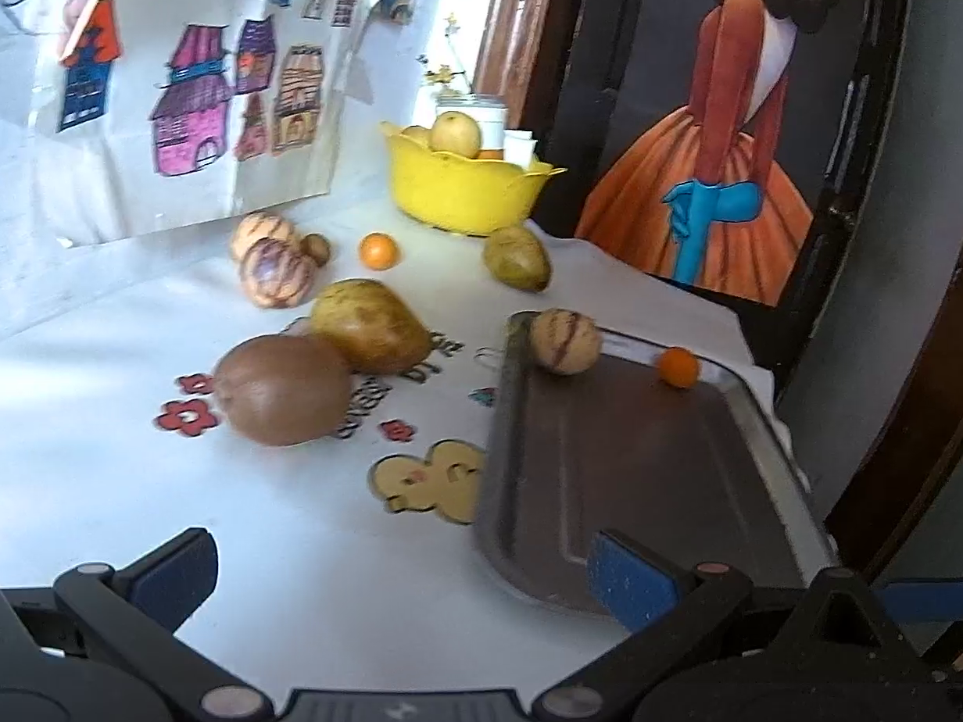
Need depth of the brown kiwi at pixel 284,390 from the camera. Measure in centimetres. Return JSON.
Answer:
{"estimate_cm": 23.4}
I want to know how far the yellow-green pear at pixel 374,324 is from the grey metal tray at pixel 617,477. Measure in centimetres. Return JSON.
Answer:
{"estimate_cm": 15.4}
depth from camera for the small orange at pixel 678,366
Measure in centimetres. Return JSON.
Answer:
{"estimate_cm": 39.3}
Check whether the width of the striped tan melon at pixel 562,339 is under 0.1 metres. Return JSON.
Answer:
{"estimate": true}
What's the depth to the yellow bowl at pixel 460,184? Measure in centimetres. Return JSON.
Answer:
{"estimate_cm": 56.9}
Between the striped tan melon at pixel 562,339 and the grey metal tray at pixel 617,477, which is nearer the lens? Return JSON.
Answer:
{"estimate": "grey metal tray"}
